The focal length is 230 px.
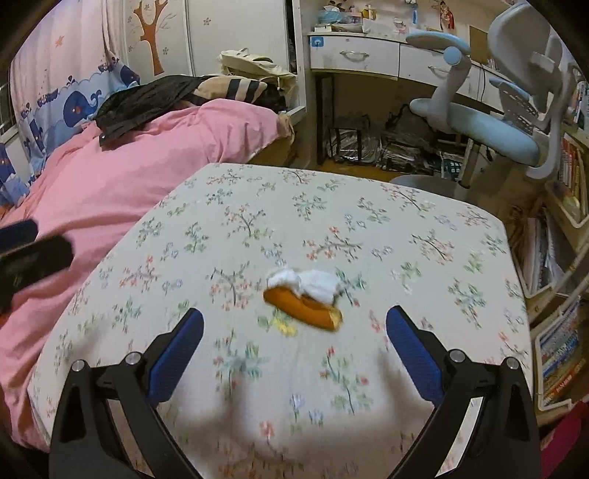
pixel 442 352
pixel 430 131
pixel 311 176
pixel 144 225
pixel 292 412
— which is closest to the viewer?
pixel 442 352

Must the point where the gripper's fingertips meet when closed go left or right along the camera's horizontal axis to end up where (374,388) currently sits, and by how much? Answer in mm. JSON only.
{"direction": "right", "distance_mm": 55}

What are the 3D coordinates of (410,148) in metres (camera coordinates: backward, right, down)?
(-1.172, 0.717, -0.613)

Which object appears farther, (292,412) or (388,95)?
(388,95)

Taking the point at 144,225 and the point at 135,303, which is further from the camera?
the point at 144,225

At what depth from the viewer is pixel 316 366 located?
0.482ft

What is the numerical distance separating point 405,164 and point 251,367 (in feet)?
4.624

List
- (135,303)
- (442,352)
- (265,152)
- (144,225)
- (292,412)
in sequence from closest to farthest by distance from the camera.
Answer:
(442,352)
(292,412)
(135,303)
(144,225)
(265,152)

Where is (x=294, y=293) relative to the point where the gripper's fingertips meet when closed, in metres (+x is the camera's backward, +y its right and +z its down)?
(-0.043, -0.001, -0.001)

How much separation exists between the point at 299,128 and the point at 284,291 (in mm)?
1036

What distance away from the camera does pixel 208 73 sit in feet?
2.991

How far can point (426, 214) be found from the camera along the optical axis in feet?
0.843

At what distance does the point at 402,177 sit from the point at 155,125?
36.61 inches

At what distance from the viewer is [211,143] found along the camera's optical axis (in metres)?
0.435

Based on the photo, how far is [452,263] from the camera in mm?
201

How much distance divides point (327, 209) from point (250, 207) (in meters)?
0.097

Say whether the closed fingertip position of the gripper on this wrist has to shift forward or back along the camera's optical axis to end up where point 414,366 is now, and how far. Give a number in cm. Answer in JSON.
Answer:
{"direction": "back", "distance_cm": 5.4}

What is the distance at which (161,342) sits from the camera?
0.075 m

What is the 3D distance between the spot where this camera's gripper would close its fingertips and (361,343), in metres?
0.067

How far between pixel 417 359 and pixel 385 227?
0.635 ft

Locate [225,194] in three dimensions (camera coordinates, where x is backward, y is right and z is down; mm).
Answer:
(-307, -98, -75)

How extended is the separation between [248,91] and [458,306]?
765 millimetres

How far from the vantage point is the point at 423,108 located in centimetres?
44.5

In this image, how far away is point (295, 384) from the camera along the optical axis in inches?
5.44

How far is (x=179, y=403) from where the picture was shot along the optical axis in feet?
0.403

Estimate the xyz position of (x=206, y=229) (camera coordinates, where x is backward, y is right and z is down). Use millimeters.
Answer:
(-257, -106, -22)

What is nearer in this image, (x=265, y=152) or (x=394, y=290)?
(x=394, y=290)
